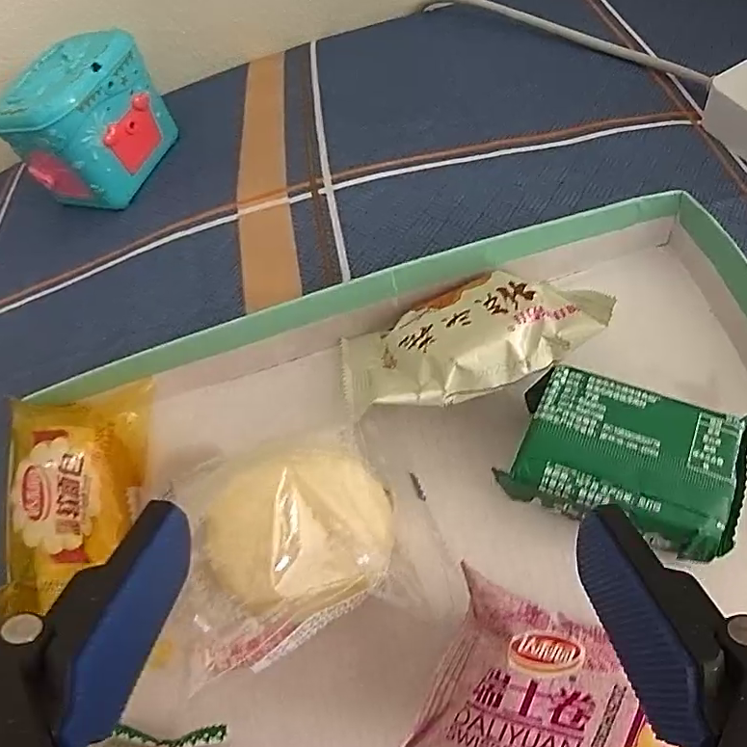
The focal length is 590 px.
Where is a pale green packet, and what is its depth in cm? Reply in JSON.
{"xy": [493, 332], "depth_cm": 17.9}
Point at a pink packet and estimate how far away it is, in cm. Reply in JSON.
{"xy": [530, 688], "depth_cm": 12.7}
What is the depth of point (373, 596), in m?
0.184
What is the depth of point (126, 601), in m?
0.081
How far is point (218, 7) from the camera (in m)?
0.337
